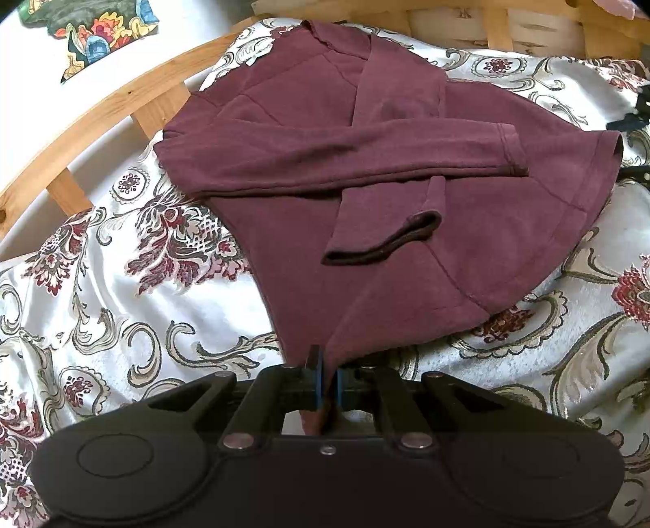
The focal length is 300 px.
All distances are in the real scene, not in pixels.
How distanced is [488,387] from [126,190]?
1.485 feet

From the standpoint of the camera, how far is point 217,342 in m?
0.206

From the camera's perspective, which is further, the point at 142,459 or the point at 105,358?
the point at 105,358

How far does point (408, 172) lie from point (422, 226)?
2.45 inches

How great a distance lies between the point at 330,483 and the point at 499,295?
0.164m

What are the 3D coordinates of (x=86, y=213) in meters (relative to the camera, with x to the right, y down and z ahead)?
(-0.345, -0.097, 0.324)

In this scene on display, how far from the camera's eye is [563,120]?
22.3 centimetres

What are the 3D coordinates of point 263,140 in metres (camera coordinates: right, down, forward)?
(-0.070, -0.150, 0.297)

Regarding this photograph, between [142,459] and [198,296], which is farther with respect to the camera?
[198,296]

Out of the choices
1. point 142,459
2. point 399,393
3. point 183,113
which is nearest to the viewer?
point 142,459

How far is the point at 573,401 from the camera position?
0.100 m

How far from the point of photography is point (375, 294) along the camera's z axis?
0.172m

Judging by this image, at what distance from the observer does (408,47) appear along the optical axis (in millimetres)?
389

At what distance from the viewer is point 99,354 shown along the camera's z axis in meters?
0.210

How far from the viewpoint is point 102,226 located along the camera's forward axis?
30.2 cm

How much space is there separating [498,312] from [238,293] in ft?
0.617

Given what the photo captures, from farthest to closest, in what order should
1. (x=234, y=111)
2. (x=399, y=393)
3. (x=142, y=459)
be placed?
1. (x=234, y=111)
2. (x=399, y=393)
3. (x=142, y=459)

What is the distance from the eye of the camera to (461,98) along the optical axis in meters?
0.279

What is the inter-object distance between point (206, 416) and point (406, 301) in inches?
5.01

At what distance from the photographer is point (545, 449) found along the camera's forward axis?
0.155 ft

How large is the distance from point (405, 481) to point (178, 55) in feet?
2.314

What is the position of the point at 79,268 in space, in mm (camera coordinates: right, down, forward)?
(-282, -14, 259)
